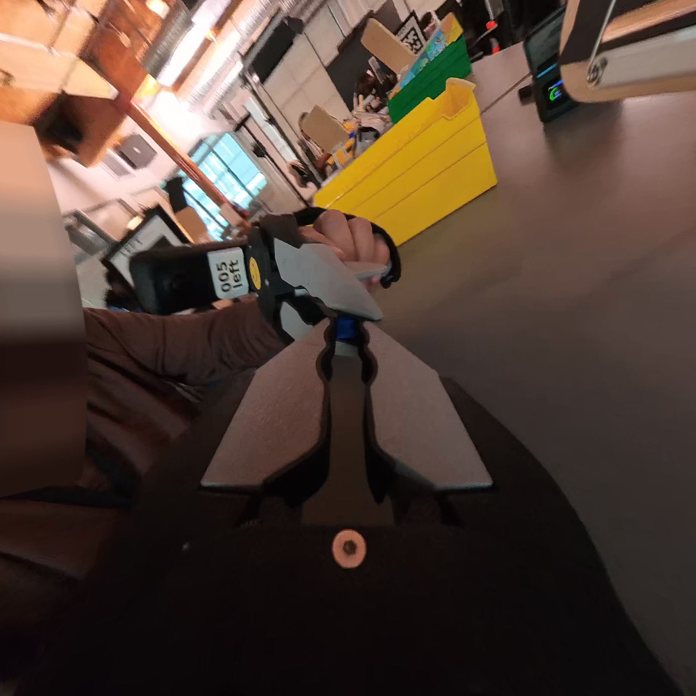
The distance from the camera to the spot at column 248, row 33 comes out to 479.9 centimetres.
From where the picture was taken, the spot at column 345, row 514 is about 18.8 centimetres away.
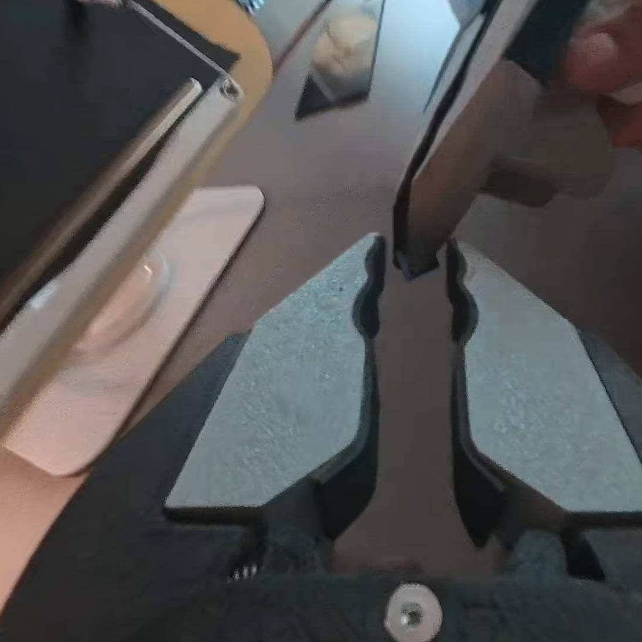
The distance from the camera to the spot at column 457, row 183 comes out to 13.1 centimetres.
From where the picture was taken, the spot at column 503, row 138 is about 12.3 centimetres away.
